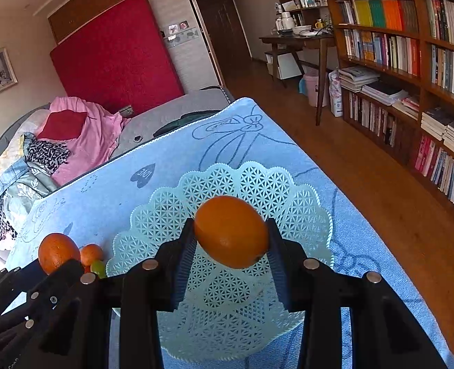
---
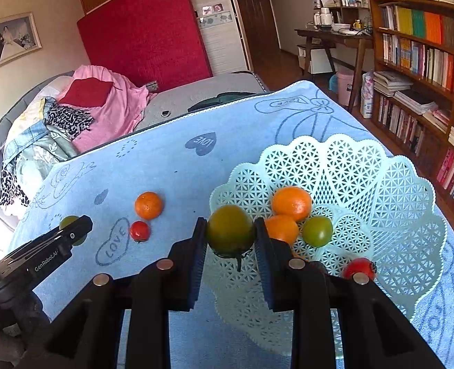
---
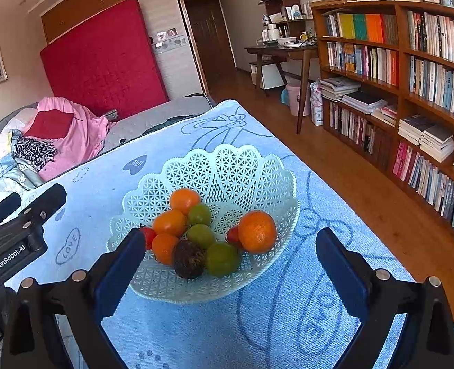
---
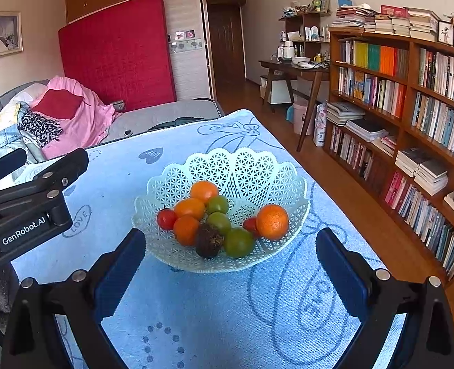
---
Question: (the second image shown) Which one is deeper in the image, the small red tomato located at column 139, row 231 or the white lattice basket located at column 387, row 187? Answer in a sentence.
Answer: Given the white lattice basket located at column 387, row 187 and the small red tomato located at column 139, row 231, the farther one from the lens is the small red tomato.

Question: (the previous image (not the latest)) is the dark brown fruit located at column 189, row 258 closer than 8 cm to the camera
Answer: No.

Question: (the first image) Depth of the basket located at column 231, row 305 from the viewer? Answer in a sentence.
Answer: Looking through the camera, the basket located at column 231, row 305 is about 18.1 cm away.

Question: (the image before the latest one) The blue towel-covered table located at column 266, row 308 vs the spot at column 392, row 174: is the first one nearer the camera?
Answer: Yes.

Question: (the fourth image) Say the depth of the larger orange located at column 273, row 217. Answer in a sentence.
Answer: Along the camera's viewing axis, the larger orange located at column 273, row 217 is 21.6 cm out.

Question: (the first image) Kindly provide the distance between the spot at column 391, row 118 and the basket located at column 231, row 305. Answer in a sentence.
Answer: The distance from the spot at column 391, row 118 to the basket located at column 231, row 305 is 149.6 cm.

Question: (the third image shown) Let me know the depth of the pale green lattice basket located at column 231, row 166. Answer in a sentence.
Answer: The pale green lattice basket located at column 231, row 166 lies at roughly 28.9 cm from the camera.

